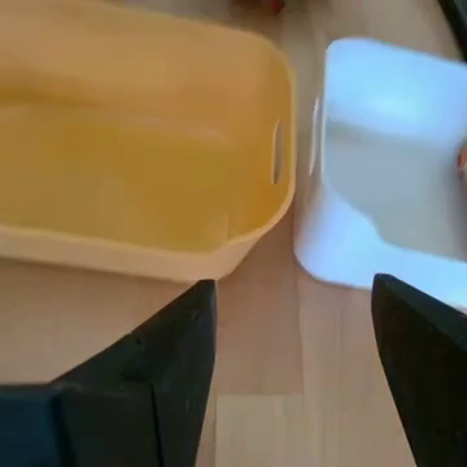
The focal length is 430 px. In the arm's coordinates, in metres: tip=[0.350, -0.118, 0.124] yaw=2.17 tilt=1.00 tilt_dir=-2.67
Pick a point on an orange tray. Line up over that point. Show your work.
Orange tray: pixel (81, 169)
Where the gripper would land: (219, 421)
Offset right in the picture ≈ -0.098 m
Offset up in the picture ≈ 0.146 m
Picture right, in the arm's axes = (cos(yaw), sin(yaw)) = (cos(2.17), sin(2.17)) = (-0.564, 0.826)
Picture up, in the arm's axes = (-sin(yaw), cos(yaw)) = (-0.826, -0.564)
Move = offset right × picture right + offset up × picture up = -0.098 × (-0.564, 0.826) + 0.146 × (-0.826, -0.564) = (-0.065, -0.163) m
Goal = tip + move = (0.350, -0.118) + (-0.065, -0.163) = (0.285, -0.281) m
Length of the move = √((-0.065)² + (-0.163)²) = 0.175 m
Already lined up (within 0.02 m)? 0.175 ≥ 0.02, so no
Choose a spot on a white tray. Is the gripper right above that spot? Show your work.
White tray: pixel (418, 222)
Where the gripper would land: (219, 421)
Offset right in the picture ≈ 0.136 m
Offset up in the picture ≈ 0.135 m
Picture right, in the arm's axes = (cos(yaw), sin(yaw)) = (cos(2.17), sin(2.17)) = (-0.564, 0.826)
Picture up, in the arm's axes = (-sin(yaw), cos(yaw)) = (-0.826, -0.564)
Move = offset right × picture right + offset up × picture up = 0.136 × (-0.564, 0.826) + 0.135 × (-0.826, -0.564) = (-0.188, 0.036) m
Goal = tip + move = (0.350, -0.118) + (-0.188, 0.036) = (0.162, -0.082) m
Length of the move = √((-0.188)² + 0.036²) = 0.191 m
Lined up (within 0.02 m)? 0.191 ≥ 0.02, so no
